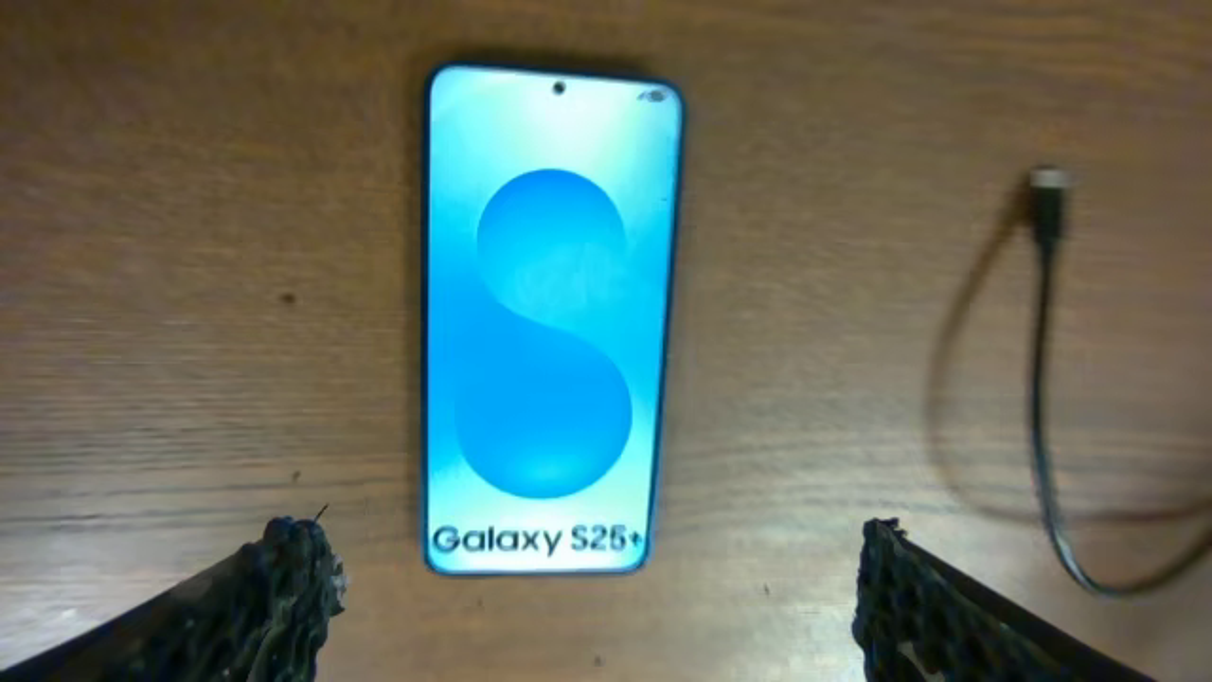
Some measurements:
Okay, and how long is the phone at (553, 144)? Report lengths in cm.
15.7
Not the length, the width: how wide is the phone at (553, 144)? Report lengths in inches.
2.9
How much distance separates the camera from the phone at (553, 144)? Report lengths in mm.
180
